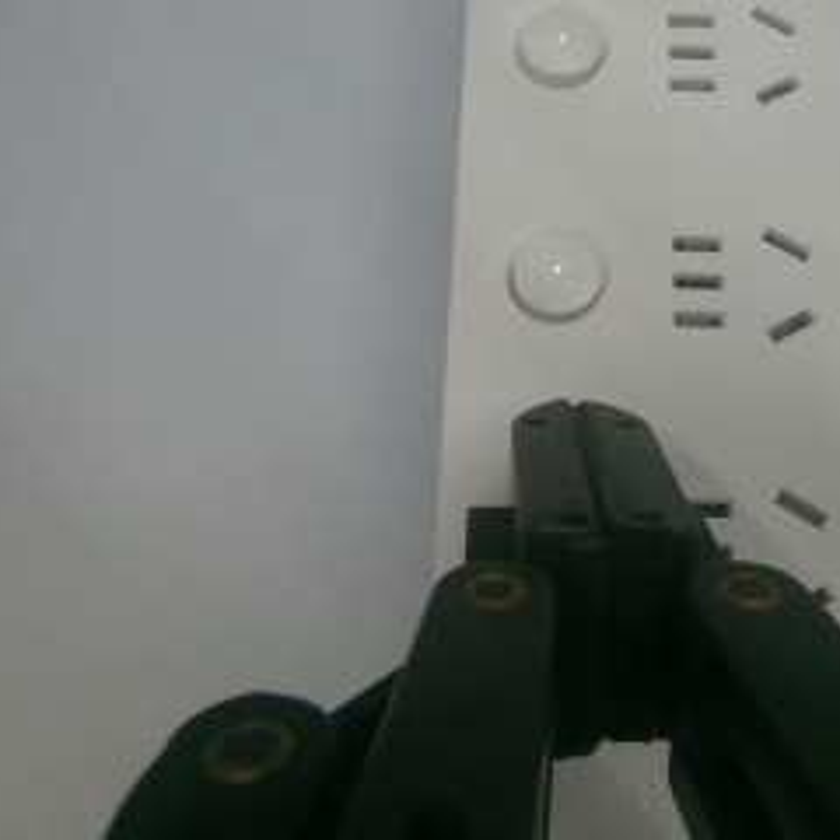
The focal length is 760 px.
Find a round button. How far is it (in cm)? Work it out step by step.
Location: (558, 278)
Opposite edges: (509, 276), (603, 276)
Apparent size = 603 - 509 = 94 px
Actual size: about 1.5 cm
Distance = focal length * actual size / apparent size = 760 * 1.5 / 94 = 12.1 cm
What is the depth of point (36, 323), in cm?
15.6
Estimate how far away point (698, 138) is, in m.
0.133
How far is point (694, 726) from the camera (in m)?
0.070
